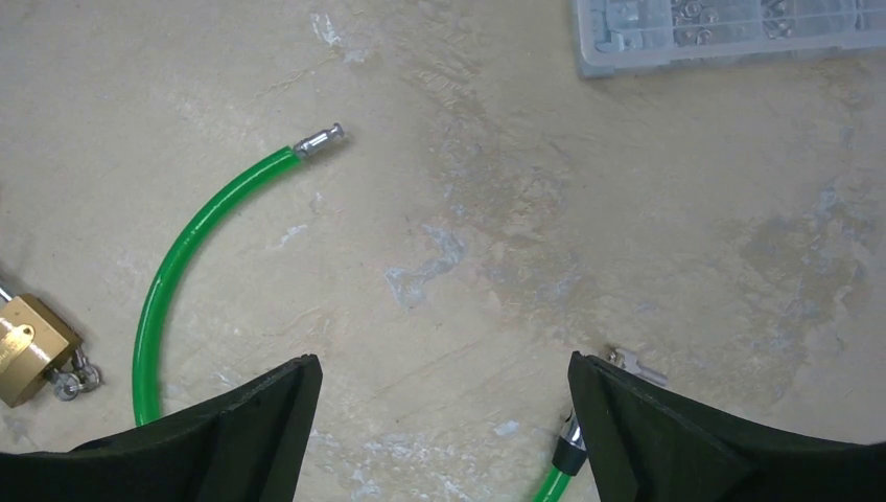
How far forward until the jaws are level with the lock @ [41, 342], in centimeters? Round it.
9cm.
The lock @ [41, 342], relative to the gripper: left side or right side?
Left.
